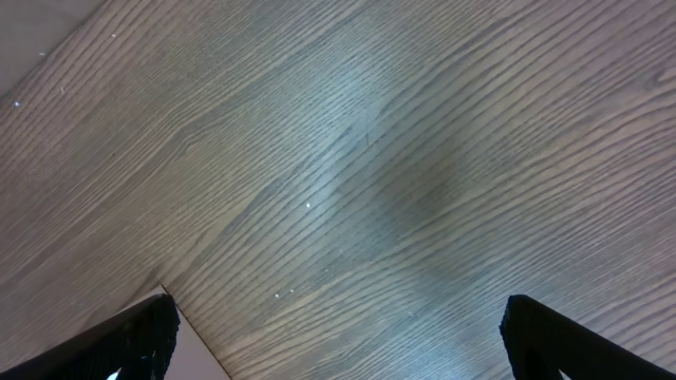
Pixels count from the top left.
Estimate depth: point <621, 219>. 317 millimetres
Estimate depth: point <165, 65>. 358 millimetres
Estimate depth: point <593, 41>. 303 millimetres
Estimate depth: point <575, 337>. 68 millimetres
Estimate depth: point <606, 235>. 320 millimetres
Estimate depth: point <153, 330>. 85 millimetres
